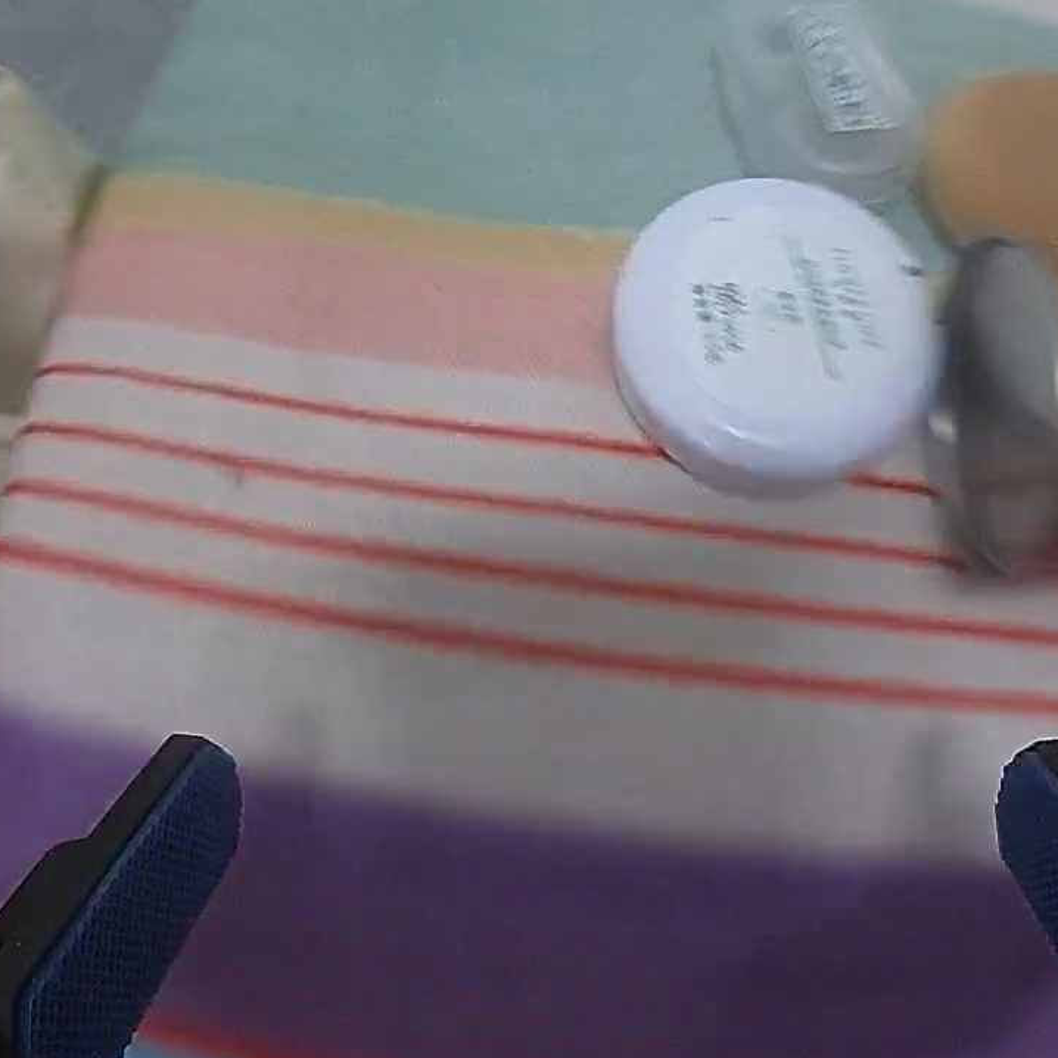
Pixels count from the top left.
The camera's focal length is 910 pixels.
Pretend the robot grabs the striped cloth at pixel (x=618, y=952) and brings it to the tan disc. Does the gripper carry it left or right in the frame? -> right
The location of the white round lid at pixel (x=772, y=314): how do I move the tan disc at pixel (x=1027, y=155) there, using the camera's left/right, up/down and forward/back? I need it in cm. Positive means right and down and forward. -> (-6.0, +4.1, -1.9)
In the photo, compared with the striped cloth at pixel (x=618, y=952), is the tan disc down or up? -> up
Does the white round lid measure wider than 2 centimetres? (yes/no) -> yes
